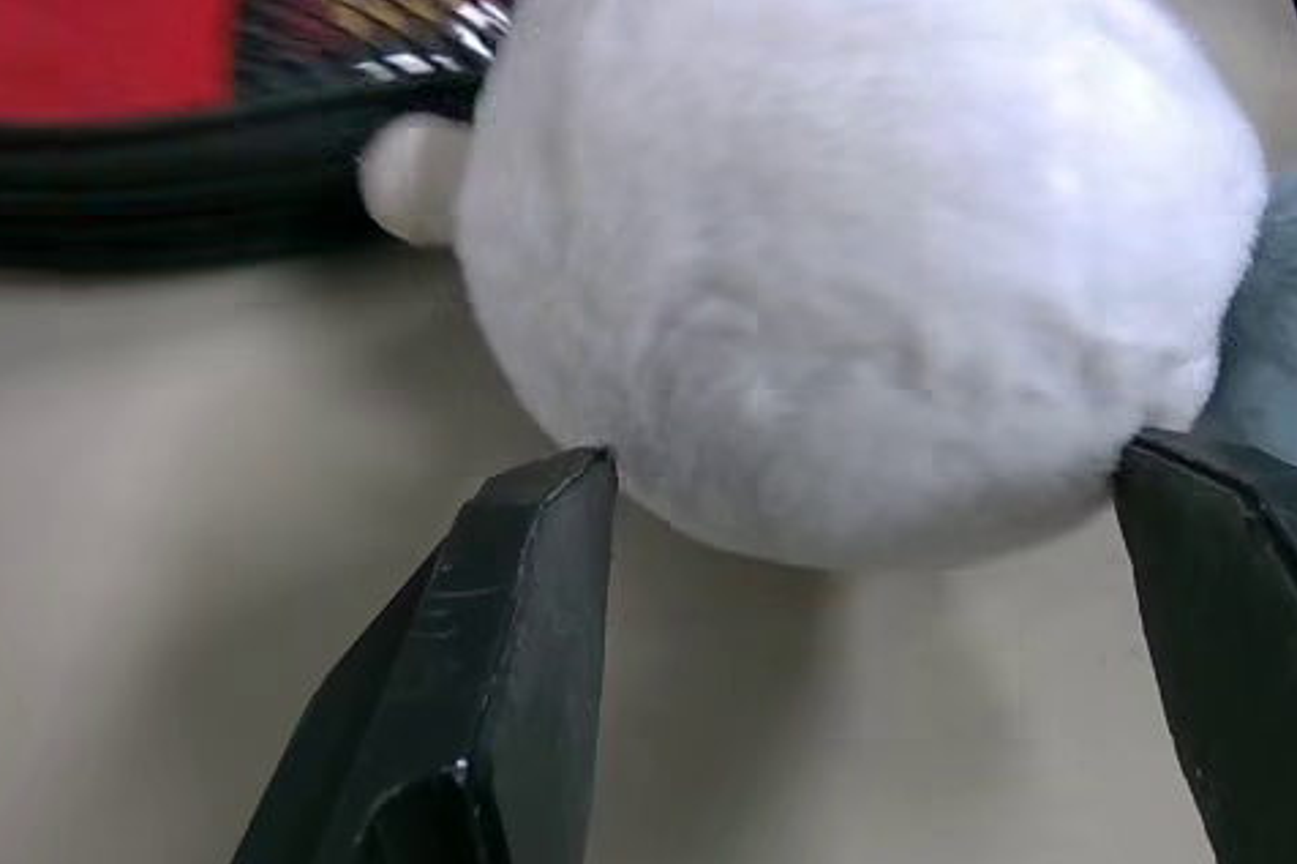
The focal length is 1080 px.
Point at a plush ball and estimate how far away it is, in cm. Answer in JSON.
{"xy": [856, 208], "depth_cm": 8.9}
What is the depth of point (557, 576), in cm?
8.1
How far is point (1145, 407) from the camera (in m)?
0.098
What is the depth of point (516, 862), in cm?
6.6
